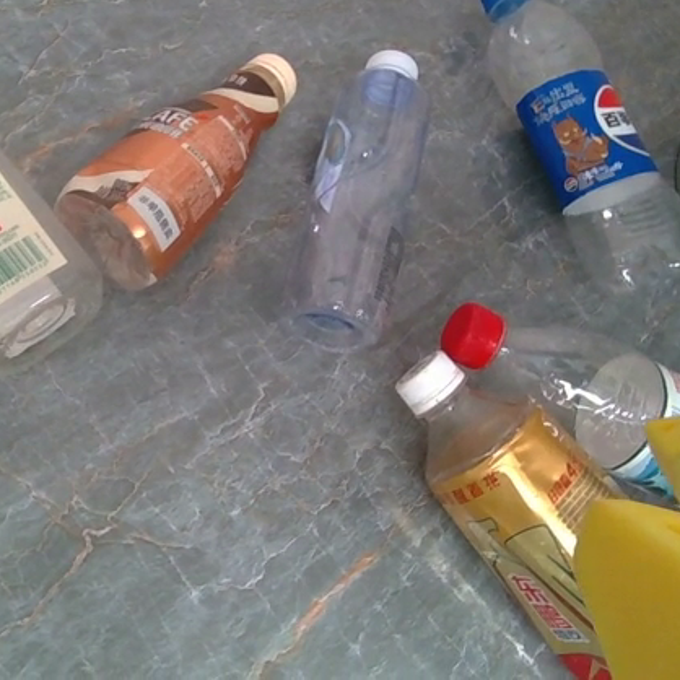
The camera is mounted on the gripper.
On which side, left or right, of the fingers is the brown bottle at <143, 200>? left
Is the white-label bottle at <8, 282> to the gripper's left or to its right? left
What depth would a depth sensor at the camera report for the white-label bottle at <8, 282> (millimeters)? about 240mm
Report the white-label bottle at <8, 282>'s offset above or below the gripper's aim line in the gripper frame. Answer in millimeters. 30mm down
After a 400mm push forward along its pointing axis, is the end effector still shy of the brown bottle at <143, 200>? nope
